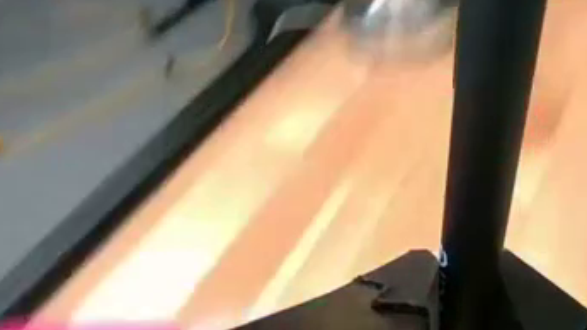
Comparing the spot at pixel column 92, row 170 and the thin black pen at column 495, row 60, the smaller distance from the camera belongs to the thin black pen at column 495, row 60.
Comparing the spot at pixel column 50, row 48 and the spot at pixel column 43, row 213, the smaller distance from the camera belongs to the spot at pixel column 43, row 213.
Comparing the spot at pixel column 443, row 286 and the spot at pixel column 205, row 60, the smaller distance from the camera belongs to the spot at pixel column 443, row 286.
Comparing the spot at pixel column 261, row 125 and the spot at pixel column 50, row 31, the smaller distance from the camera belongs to the spot at pixel column 261, row 125.
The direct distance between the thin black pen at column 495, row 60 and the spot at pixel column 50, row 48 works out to three hundred fifty-six centimetres.
